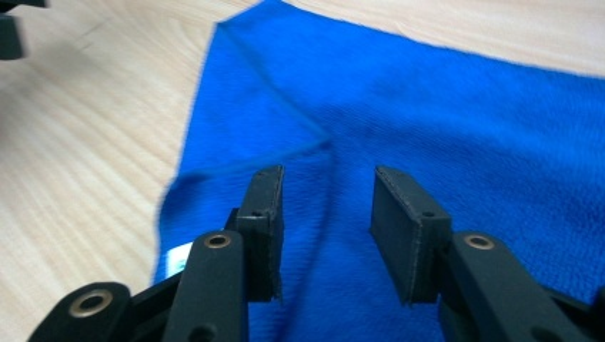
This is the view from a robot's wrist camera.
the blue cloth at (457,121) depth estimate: 15.3 centimeters
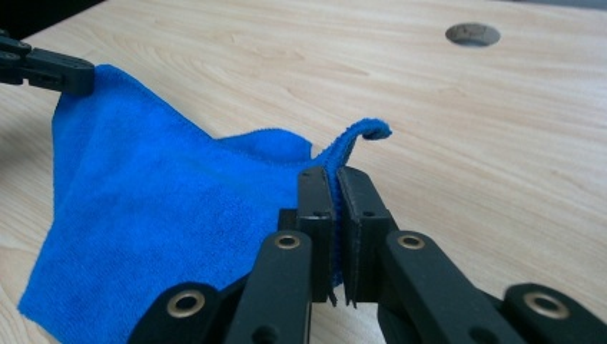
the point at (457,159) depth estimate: 21.0 centimeters
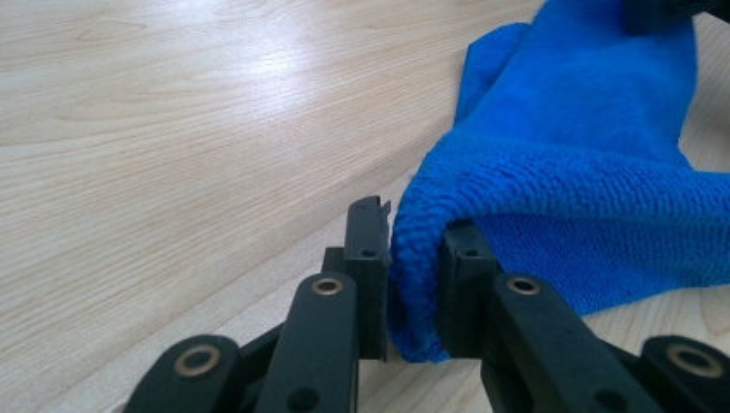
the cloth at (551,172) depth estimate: 9.5 centimeters
